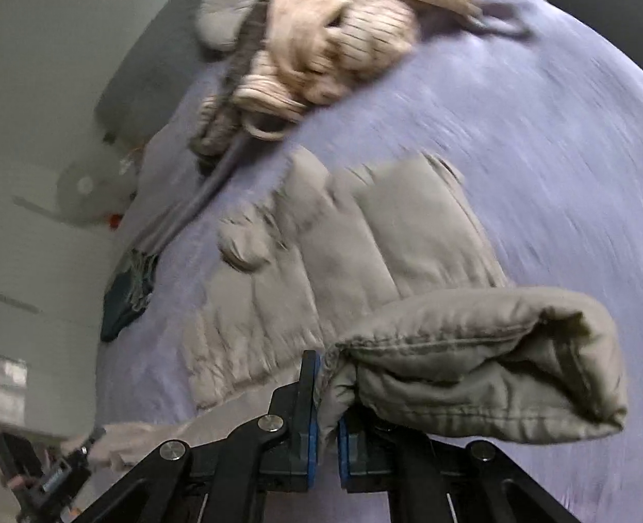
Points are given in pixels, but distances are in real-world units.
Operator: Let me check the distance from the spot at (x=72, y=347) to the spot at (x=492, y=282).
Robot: 217.3 cm
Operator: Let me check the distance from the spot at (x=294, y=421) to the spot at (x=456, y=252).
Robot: 25.7 cm
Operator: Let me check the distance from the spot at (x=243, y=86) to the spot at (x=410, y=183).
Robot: 40.4 cm
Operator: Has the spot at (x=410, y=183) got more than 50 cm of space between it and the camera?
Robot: no
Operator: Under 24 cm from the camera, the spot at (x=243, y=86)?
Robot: no
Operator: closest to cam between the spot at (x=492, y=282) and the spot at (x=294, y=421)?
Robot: the spot at (x=294, y=421)
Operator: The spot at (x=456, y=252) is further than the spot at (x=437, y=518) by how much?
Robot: 24.5 cm
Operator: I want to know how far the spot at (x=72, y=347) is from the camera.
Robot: 147.9 cm
